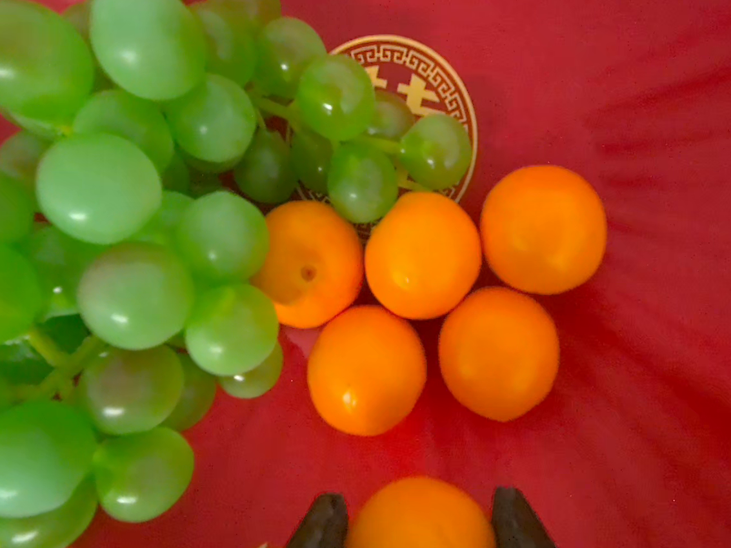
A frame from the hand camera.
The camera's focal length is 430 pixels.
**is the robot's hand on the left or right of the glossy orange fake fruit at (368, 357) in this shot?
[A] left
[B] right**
B

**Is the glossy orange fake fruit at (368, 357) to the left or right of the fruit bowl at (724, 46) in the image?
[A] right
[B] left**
B

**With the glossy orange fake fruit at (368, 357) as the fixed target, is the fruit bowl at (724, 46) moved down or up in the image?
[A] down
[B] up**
A

